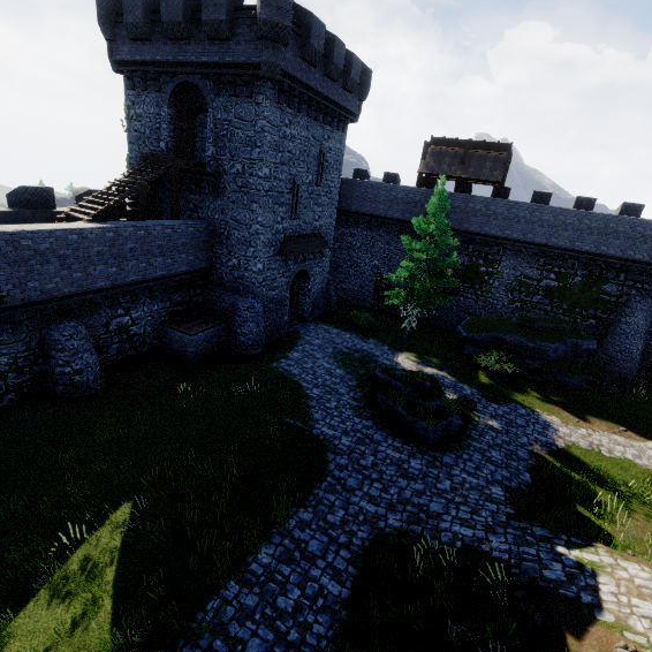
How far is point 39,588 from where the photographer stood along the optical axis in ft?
29.3

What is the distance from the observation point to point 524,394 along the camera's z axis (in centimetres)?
2071

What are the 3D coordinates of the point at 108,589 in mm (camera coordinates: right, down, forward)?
(-5140, 6252, 8834)

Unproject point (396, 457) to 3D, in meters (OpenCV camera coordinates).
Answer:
(2.69, 4.98, 13.83)

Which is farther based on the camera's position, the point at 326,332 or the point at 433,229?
the point at 326,332

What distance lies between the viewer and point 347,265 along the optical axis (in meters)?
33.3

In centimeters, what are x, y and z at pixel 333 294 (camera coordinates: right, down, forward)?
(67, -260, 3039)

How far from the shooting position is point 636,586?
7967 mm

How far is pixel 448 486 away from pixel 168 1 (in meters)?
24.0

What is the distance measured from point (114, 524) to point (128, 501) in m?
0.78

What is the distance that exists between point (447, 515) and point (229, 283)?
16289mm

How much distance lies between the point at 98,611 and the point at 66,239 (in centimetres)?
1228

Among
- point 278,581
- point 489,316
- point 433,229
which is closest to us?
point 278,581

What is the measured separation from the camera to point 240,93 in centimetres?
1811

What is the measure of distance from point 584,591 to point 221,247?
20402 mm

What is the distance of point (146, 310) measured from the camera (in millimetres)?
19052

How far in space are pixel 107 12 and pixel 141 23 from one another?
2.79m

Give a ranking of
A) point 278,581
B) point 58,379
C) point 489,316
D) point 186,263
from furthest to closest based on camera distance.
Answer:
1. point 489,316
2. point 186,263
3. point 58,379
4. point 278,581

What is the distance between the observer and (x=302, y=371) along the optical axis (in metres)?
19.7

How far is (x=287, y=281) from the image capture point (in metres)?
23.9

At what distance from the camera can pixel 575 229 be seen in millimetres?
24731

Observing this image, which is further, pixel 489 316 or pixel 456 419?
pixel 489 316

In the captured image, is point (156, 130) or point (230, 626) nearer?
point (230, 626)
